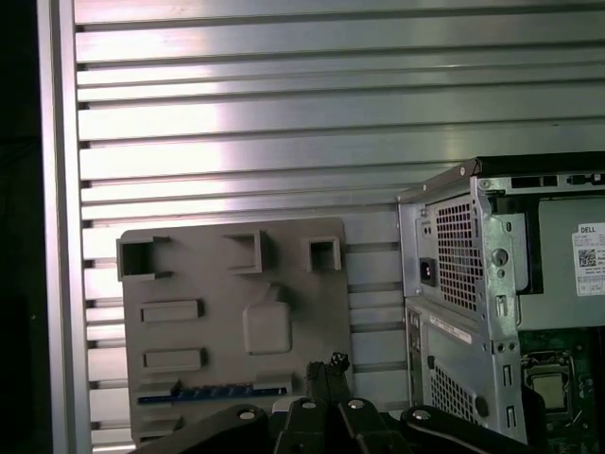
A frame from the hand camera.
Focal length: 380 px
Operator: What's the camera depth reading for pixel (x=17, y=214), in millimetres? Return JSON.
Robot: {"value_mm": 1132}
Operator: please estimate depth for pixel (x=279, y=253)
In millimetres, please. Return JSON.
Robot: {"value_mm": 367}
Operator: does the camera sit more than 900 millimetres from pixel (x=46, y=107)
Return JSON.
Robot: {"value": false}
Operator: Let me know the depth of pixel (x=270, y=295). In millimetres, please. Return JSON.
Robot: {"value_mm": 288}
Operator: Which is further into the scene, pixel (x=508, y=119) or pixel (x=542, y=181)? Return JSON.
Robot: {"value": "pixel (x=508, y=119)"}
